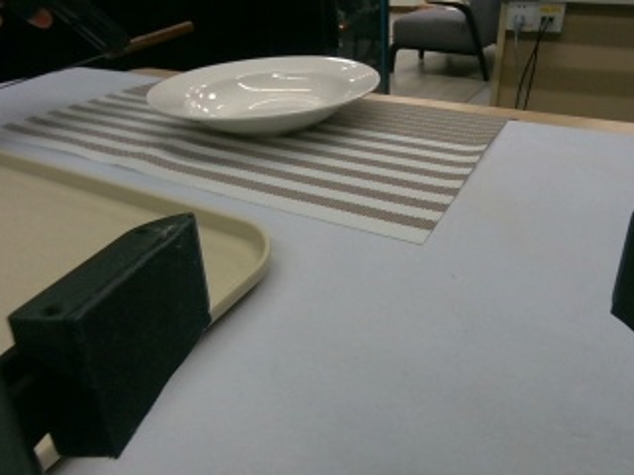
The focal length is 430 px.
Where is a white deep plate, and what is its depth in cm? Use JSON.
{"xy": [262, 90], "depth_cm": 46.9}
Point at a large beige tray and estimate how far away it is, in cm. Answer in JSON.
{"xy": [58, 216], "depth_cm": 27.4}
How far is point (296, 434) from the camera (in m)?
0.147
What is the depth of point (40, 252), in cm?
24.2
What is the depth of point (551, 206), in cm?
26.7
